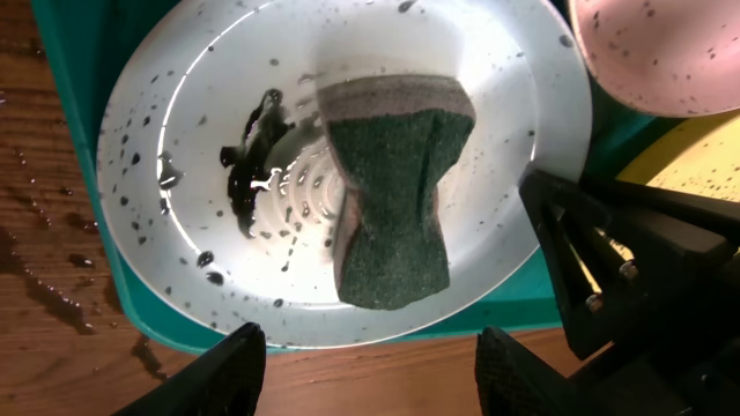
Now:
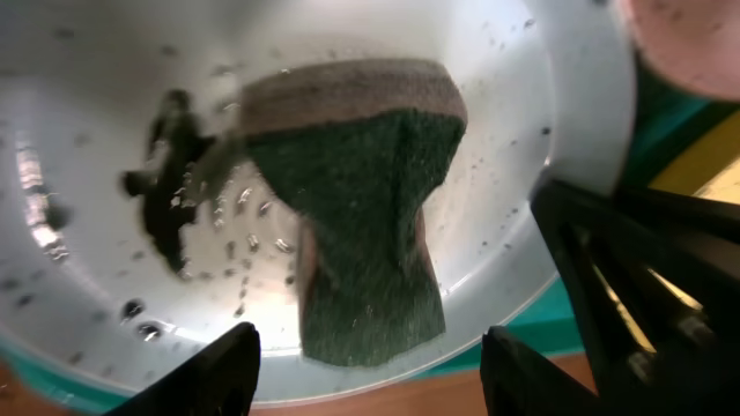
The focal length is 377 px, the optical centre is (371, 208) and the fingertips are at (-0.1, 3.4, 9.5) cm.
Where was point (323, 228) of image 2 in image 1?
[375, 189]
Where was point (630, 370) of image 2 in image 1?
[587, 307]
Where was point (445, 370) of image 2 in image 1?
[444, 334]
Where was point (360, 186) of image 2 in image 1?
[404, 159]
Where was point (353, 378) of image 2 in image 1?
[368, 331]
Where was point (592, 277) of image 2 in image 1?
[563, 245]
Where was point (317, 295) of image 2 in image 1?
[356, 247]
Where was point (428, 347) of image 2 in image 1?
[434, 303]
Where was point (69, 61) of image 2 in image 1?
[209, 66]
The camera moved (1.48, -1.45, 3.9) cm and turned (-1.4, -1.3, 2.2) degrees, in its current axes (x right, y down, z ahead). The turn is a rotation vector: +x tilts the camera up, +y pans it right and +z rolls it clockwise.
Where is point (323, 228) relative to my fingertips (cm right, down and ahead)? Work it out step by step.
Match in image 1: (375, 189)
Lens distortion: small
With the camera's turn undone = (375, 189) rotated by (1.4, 1.3, -2.2) degrees = (383, 179)
Parallax in x = 383 - 323 = 60 px
Pixels from centre = 383 - 371 = 12 px
Depth = (focal length · move right - pixels from centre · move ahead) / parallax = (377 · 1.48 - 12 · 3.9) / 60 = (557.96 - 46.8) / 60 = 511.16 / 60 = 8.5 cm
Right of the camera = (x - centre x) · depth / focal length = (323 - 371) · 8.5 / 377 = -1.1 cm
Down from the camera = (y - centre y) · depth / focal length = (228 - 208) · 8.5 / 377 = 0.5 cm
From the fingertips = (right, down, depth) - fingertips = (-1.1, 0.5, 8.5) - (-0.1, 3.4, 9.5) = (-1.0, -2.9, -1.0) cm
If I closed now, would that point be between the fingertips? no
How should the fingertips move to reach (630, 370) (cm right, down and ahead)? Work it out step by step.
Match in image 1: (587, 307)
Lens distortion: small
With the camera's turn undone = (587, 307) rotated by (1.4, 1.3, -2.2) degrees = (601, 290)
Parallax in y = 290 - 370 = -80 px
Pixels from centre = 290 - 208 = 82 px
Depth = (focal length · move down - pixels from centre · move ahead) / parallax = (377 · (-1.45) - 82 · 3.9) / (-80) = (-546.65 - 319.8) / (-80) = -866.45 / (-80) = 10.8 cm
Right of the camera = (x - centre x) · depth / focal length = (630 - 371) · 10.8 / 377 = 7.4 cm
Down from the camera = (y - centre y) · depth / focal length = (370 - 208) · 10.8 / 377 = 4.6 cm
From the fingertips = (right, down, depth) - fingertips = (7.4, 4.6, 10.8) - (-0.1, 3.4, 9.5) = (7.5, 1.2, 1.3) cm
If I closed now, would that point be between the fingertips? no
